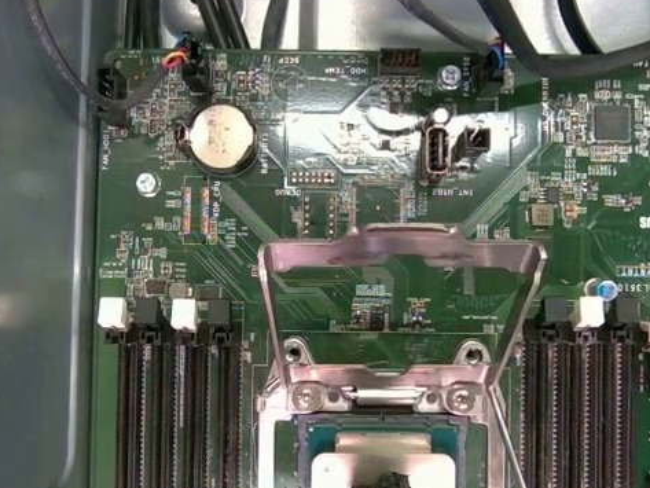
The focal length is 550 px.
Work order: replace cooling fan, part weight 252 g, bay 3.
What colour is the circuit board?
Green
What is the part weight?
252 g
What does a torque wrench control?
How tightly a fastener is turned.
how far away is the cpu located at (341, 484) from the camera in this shot
[inches]
6.1 in
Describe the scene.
A computer circuit board sits in a metal case, seen from above. A metal frame is raised above the processor near the bottom, with rows of long memory slots on both sides. A round coin battery is near the upper left, and dark cables run along the top.
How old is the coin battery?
Can't tell from the photo.
